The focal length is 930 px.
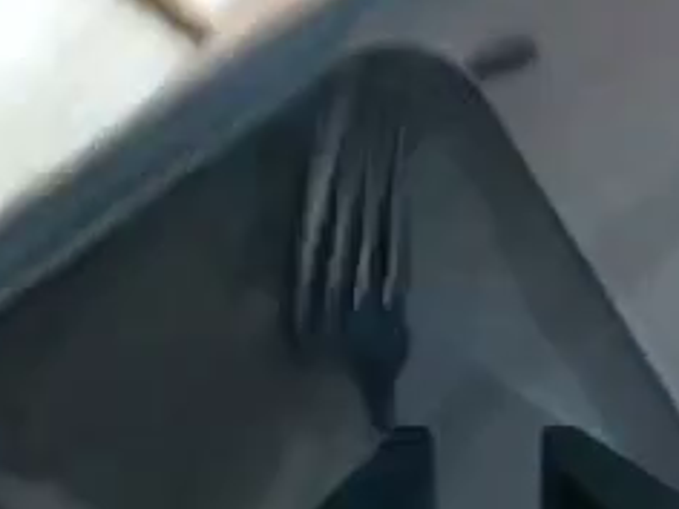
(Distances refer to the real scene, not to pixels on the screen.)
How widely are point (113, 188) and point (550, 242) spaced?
8.6cm

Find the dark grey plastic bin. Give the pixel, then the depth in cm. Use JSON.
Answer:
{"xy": [628, 125], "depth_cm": 19.3}

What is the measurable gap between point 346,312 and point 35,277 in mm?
56

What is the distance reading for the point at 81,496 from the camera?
166 mm

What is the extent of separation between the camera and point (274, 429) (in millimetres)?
175

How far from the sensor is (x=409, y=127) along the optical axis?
0.180 metres

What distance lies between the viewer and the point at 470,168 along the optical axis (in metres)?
0.184

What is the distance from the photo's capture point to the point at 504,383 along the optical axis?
0.189 m

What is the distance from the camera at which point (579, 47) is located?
189 millimetres

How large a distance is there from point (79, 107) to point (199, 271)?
1.36 inches

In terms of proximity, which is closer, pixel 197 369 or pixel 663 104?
pixel 197 369

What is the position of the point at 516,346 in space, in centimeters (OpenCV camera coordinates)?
(3.7, 1.9, 18.9)

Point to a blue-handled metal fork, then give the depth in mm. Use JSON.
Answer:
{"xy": [358, 254], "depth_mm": 179}

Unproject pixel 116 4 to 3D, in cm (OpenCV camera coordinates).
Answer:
(-3.7, -4.2, 16.2)

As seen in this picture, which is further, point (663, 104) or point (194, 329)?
point (663, 104)

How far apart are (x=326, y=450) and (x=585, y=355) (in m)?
0.059

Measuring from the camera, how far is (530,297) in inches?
7.44

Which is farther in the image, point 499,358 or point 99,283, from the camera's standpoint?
point 499,358

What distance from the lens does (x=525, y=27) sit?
0.185 m
